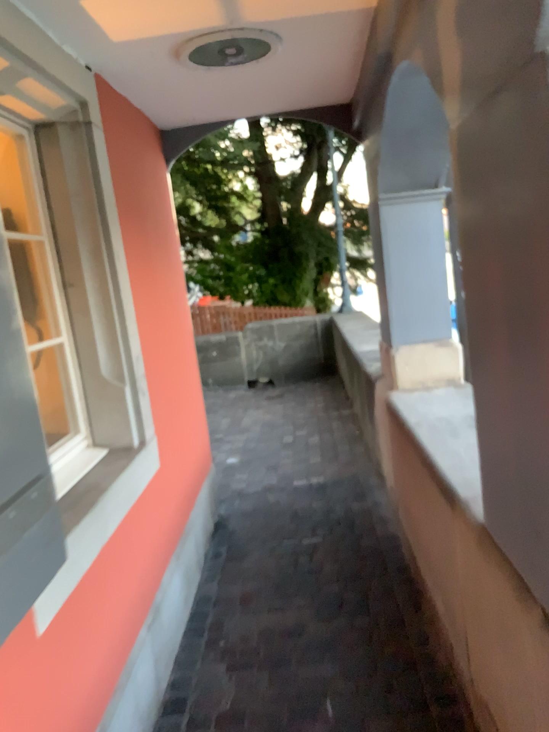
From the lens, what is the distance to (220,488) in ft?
13.3

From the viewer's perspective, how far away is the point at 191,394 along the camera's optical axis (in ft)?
11.1

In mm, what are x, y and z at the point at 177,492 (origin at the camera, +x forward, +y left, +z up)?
(2834, 441, -615)

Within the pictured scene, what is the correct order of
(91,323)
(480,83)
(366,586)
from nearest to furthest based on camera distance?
(480,83), (91,323), (366,586)

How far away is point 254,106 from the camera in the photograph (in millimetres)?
2959

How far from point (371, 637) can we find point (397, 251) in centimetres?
172

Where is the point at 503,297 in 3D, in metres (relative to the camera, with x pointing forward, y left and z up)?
(1.15, -0.43, 0.11)

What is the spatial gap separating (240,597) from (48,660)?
1372 millimetres

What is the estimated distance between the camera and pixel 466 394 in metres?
2.95

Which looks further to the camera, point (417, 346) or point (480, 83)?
point (417, 346)

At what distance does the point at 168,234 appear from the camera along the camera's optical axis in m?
2.92

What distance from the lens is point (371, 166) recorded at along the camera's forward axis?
2.84m

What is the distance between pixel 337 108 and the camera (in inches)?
126

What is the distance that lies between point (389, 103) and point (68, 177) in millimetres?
1239

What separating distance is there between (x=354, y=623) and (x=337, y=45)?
2.20 metres

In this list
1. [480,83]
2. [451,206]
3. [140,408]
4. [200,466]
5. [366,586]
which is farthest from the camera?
[200,466]

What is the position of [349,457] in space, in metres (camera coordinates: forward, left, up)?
(4.41, -0.54, -0.71)

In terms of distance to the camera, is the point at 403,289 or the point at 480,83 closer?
the point at 480,83

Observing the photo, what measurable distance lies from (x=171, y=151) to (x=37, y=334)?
54.1 inches

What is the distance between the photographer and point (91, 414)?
2.26 m

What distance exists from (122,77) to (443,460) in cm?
185

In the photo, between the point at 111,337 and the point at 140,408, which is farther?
the point at 140,408

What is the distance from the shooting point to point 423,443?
2.23 meters
